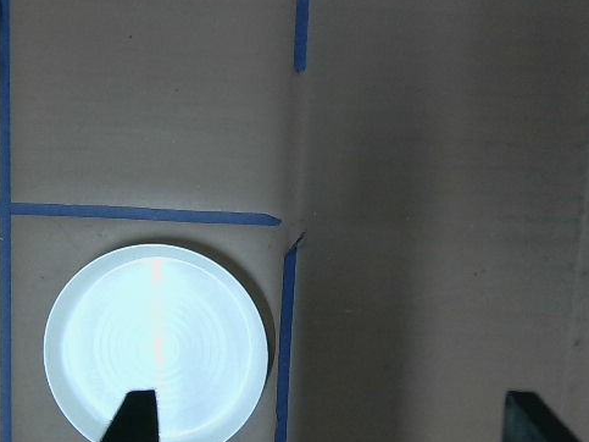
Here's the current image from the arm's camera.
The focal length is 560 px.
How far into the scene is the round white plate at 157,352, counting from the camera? 470mm.
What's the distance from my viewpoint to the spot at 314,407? 482mm.
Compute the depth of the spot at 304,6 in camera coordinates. 445mm.
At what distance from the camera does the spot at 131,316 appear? 466mm.
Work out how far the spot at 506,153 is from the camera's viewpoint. 460mm.
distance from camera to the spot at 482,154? 459mm.
